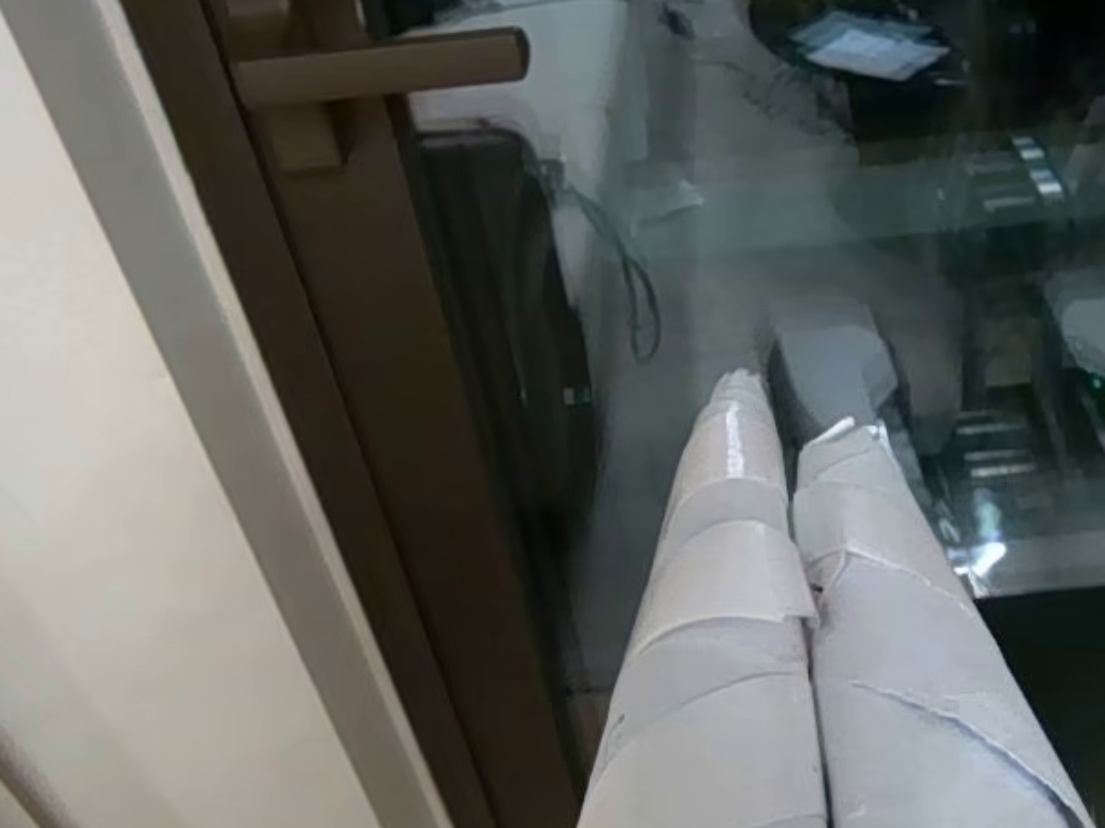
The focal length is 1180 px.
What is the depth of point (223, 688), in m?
0.60
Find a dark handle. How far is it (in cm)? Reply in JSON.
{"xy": [372, 64], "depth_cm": 46.2}
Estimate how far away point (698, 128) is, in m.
0.56
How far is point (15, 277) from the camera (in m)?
0.44
